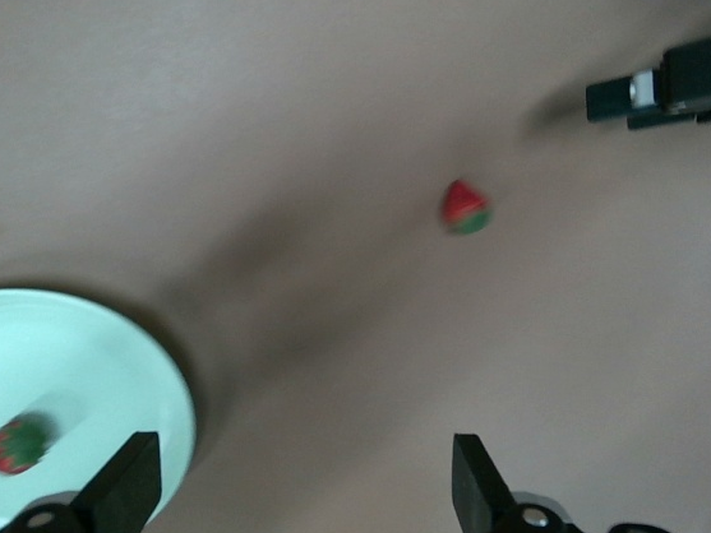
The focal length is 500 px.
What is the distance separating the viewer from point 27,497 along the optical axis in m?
0.33

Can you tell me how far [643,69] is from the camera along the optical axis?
1.231ft

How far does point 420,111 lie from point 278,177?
0.350 feet

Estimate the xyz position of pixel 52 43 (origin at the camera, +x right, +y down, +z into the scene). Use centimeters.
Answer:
(-17.0, -12.5, 26.8)

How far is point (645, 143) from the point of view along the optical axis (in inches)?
15.49

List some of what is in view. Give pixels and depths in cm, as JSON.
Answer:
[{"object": "mint-green plate", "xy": [68, 366], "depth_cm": 31.1}]

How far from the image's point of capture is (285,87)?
30.8cm

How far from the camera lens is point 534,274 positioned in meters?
0.40

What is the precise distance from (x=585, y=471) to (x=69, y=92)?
517 millimetres

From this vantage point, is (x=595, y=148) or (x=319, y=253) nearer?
(x=319, y=253)

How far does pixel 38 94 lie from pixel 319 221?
182 millimetres

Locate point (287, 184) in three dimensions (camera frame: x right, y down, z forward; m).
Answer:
(-0.045, -0.054, 0.325)

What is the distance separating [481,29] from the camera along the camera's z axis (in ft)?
1.09

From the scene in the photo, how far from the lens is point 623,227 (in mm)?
410

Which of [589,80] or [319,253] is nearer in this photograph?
[319,253]

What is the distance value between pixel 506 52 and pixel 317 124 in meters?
0.14

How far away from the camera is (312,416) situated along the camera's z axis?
0.38 meters
